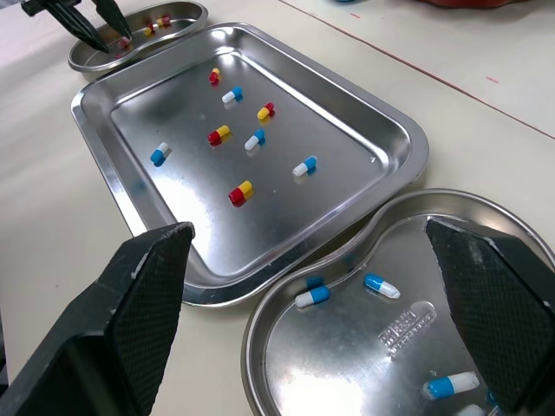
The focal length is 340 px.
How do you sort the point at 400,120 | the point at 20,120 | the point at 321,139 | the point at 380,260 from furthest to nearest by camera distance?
the point at 20,120
the point at 321,139
the point at 400,120
the point at 380,260

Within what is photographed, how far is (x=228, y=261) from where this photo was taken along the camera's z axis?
227 millimetres

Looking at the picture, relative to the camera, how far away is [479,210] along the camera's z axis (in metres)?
0.202

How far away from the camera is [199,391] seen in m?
0.175

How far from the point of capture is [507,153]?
0.244 meters

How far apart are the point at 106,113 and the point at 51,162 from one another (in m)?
0.073

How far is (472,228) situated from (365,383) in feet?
0.399

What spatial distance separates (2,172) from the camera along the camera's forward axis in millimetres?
317

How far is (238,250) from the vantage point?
0.761ft

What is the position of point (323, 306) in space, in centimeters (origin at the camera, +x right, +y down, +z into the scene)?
(2.6, 5.7, 19.6)

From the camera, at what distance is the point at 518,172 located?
23.2cm

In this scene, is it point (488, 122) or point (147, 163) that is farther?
point (147, 163)

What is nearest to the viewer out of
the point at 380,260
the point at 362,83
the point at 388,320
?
the point at 388,320

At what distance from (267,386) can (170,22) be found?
0.473 metres

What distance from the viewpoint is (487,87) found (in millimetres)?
293

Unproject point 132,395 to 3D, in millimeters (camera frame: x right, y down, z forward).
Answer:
(-27, 35, 63)

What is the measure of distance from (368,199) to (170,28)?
1.296ft

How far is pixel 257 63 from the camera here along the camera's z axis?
1.204 ft

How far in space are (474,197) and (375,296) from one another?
0.086 metres

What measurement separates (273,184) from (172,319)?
189 millimetres

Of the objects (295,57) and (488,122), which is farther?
(295,57)

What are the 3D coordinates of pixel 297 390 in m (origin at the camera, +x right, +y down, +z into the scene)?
(0.010, 0.093, 0.171)

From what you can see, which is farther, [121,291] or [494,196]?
[494,196]
